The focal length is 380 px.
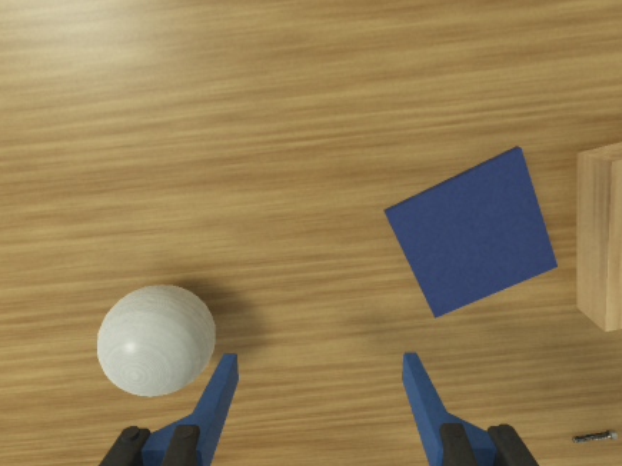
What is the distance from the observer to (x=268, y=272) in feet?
0.717

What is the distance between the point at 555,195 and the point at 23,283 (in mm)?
302

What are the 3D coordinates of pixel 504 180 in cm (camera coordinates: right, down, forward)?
(9.9, -2.6, 19.0)

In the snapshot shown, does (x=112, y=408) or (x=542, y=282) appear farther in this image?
(x=112, y=408)

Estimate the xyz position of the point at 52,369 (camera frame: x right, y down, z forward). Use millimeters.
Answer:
(-166, 88, 249)

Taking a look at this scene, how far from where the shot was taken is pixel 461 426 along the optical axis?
10.4cm

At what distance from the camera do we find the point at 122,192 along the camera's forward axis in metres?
0.205

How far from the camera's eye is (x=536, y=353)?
9.15 inches

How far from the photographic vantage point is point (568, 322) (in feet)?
0.734

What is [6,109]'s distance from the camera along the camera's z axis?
0.192 metres

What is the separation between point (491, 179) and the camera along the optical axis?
190 millimetres

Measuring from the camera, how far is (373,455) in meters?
0.268

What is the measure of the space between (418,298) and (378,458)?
0.445 ft

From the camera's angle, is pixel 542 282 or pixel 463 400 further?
pixel 463 400

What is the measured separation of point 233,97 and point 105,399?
8.45 inches

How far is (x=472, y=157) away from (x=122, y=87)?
0.572ft
